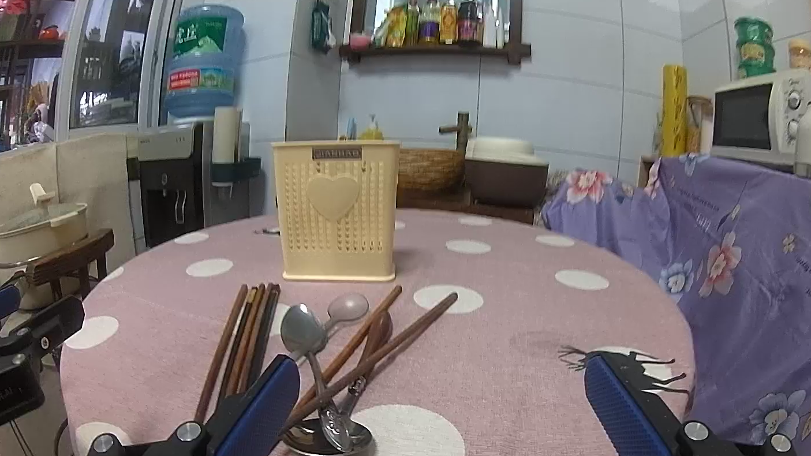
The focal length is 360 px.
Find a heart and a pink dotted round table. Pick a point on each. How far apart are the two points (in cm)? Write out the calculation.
Heart: pixel (337, 212), depth ≈ 36.6 cm
Pink dotted round table: pixel (526, 321), depth ≈ 31.9 cm
Difference in the image plane ≈ 21.7 cm
Depth difference = 36.6 − 31.9 = 4.7 cm
Straight-line distance = √(difference in the image plane² + depth difference²) = √(21.7² + 4.7²) = 22.2 cm
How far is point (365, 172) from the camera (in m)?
0.356
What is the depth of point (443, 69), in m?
1.284
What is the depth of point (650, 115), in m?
1.196
